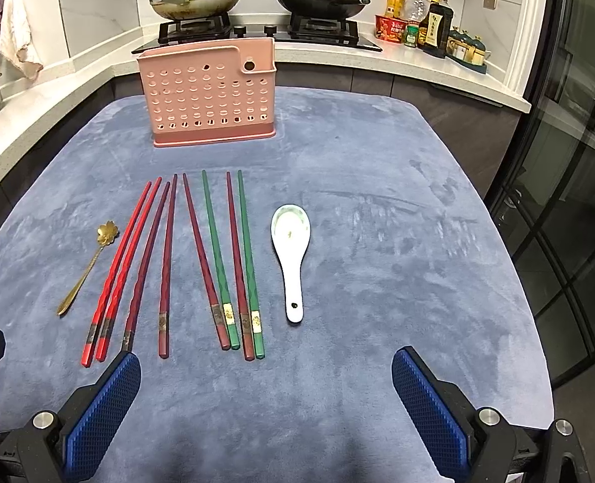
Q: How far is the pink holder at (x=208, y=98) from where the picture was taken? I need it in inches. Just the number.
A: 15.0
Q: Is point (x=316, y=350) less than 20 inches from the camera?
A: Yes.
Q: Determine whether point (x=234, y=61) is positioned at a distance of less than 5.9 inches from the camera.
A: No.
Q: Please identify which of the blue-grey mat at (x=366, y=281) and point (x=387, y=192) is nearest the camera.
A: blue-grey mat at (x=366, y=281)
Q: Estimate the true distance between the blue-grey mat at (x=366, y=281) and point (x=260, y=387). I need it in inches. Just the number.
A: 5.4
Q: Which one's nearer, point (x=260, y=387) or point (x=58, y=154)?
A: point (x=260, y=387)
Q: Farther one, point (x=131, y=232) or point (x=162, y=134)?
A: point (x=162, y=134)
